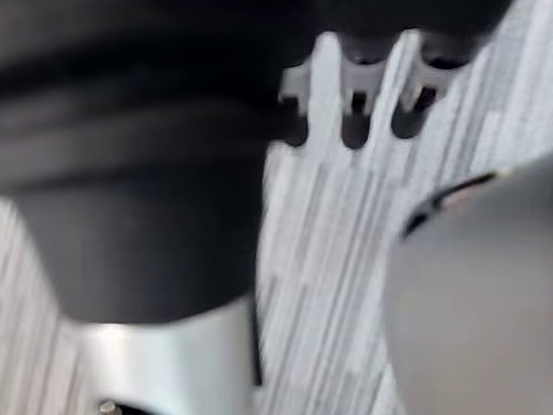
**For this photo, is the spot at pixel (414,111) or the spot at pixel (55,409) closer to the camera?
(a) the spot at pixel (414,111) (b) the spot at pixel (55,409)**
(a) the spot at pixel (414,111)

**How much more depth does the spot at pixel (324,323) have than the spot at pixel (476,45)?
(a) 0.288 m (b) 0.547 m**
(b) 0.547 m

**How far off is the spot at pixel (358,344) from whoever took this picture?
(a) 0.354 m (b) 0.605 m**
(b) 0.605 m

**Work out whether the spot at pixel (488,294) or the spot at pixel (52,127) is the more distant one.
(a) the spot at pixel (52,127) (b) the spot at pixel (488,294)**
(b) the spot at pixel (488,294)

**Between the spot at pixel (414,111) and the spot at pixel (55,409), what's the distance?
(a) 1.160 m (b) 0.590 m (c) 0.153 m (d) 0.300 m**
(a) 1.160 m

